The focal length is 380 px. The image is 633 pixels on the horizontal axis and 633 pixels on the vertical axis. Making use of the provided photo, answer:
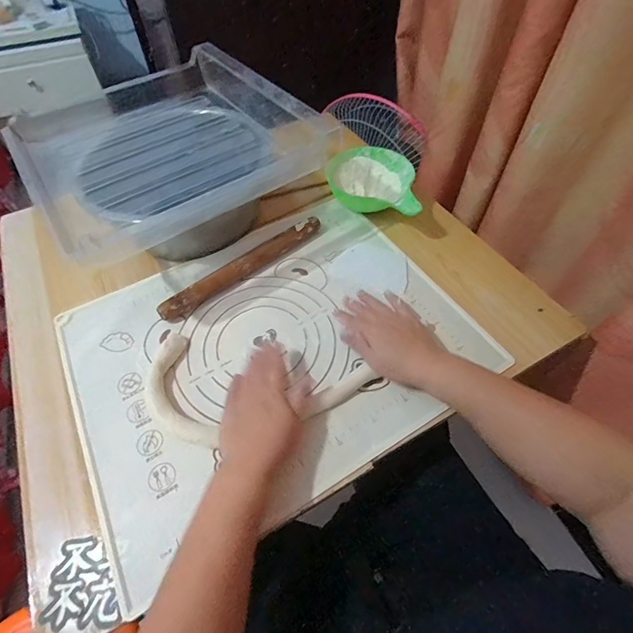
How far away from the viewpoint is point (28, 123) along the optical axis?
1454 mm

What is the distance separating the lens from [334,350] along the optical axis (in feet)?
1.628

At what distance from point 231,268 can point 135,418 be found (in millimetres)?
236

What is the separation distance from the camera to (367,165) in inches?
26.97

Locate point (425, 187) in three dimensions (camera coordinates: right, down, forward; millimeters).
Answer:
(247, -292, 853)

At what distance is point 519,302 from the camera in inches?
21.26

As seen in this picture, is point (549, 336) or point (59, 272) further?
point (59, 272)

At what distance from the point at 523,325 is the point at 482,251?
0.461 ft

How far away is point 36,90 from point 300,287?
1.531 meters

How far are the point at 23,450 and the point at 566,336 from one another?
0.698m

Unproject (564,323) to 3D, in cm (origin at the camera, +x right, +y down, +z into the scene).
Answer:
(34.4, 0.9, 52.3)

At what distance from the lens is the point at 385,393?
46.2 cm

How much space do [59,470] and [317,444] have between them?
11.48 inches

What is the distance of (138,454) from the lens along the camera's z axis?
43.0cm

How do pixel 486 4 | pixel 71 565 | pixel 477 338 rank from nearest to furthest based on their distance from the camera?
pixel 71 565 → pixel 477 338 → pixel 486 4

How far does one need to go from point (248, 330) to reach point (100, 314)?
0.732 ft

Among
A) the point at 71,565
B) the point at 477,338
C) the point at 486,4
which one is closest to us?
the point at 71,565

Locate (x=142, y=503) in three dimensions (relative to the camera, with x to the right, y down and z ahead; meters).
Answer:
(-0.185, 0.199, 0.400)

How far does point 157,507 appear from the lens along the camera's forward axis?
0.397 meters

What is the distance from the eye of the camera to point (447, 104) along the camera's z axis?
723 mm

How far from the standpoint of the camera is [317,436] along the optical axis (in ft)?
1.424

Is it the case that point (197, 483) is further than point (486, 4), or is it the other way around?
point (486, 4)
